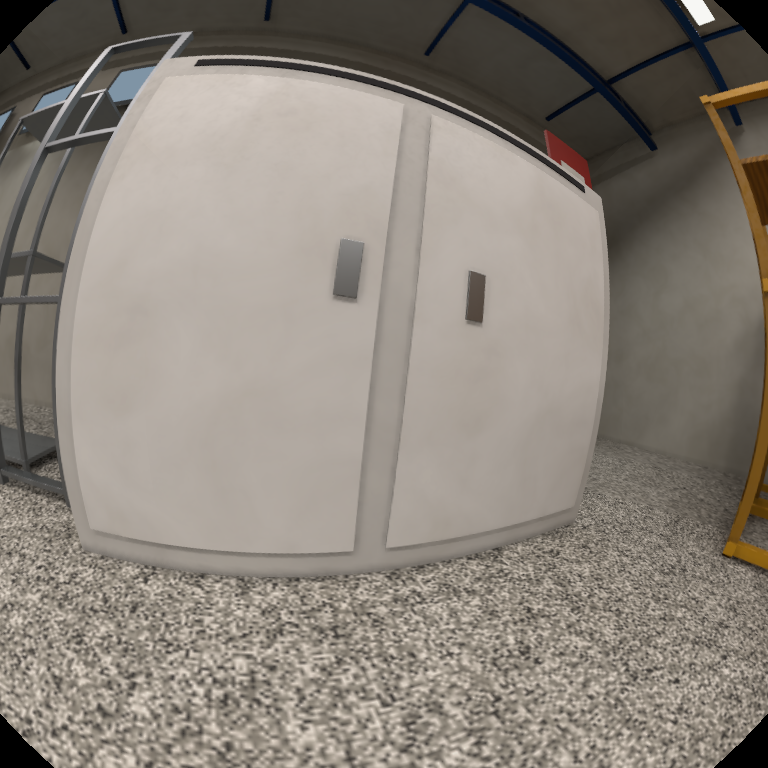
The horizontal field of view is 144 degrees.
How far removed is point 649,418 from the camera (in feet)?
9.11

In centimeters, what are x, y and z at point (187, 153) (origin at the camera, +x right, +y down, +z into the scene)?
(-52.3, -61.3, 52.5)

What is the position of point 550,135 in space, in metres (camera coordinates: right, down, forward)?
(1.329, -1.983, 1.598)

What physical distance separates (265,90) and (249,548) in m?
1.33

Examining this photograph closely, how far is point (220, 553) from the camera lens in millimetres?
673

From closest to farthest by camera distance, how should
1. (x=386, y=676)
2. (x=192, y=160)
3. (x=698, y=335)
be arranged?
(x=386, y=676) < (x=192, y=160) < (x=698, y=335)

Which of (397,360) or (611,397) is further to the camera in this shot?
(611,397)

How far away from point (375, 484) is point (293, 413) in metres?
0.30

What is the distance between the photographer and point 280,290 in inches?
26.21

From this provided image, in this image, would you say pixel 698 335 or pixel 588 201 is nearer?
pixel 588 201

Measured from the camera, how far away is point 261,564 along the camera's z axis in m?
0.71

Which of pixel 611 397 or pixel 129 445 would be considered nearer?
pixel 129 445

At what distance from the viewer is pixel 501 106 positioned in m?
2.77

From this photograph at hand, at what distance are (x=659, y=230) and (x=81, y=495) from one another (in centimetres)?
543.4

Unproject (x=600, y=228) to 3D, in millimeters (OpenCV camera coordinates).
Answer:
(1042, -748, 1073)

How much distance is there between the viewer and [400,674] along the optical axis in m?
0.45

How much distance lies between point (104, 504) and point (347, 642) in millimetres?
736

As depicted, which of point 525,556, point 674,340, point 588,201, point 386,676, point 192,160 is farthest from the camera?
point 674,340

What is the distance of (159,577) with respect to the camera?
570 millimetres

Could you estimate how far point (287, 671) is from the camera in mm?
413

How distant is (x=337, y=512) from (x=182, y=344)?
582mm

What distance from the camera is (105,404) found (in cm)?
53.5

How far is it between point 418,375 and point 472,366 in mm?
177
